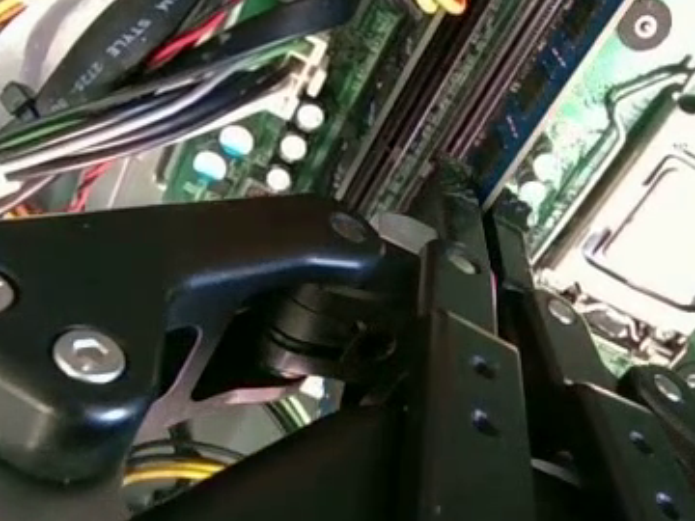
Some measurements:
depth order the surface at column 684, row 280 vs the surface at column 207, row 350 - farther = surface at column 684, row 280
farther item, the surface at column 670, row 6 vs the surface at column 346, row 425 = surface at column 670, row 6
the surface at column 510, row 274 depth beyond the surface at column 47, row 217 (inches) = 1.7
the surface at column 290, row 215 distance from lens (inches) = 4.4
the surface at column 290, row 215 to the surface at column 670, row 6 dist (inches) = 4.1
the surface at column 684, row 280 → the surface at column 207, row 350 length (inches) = 5.5
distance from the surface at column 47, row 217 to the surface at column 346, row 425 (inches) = 1.6
